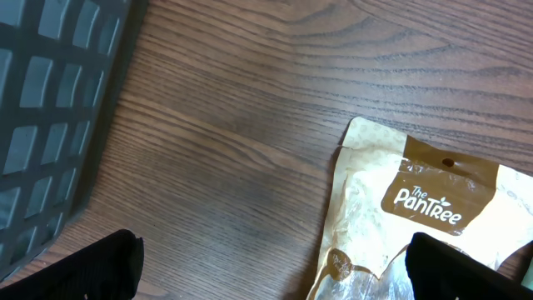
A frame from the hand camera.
Q1. Can you see if the packet is left of the fingertips?
A) No B) Yes
A1. A

Q2. What's the camera's distance to the packet?
A) 10.0 cm B) 20.0 cm
A2. B

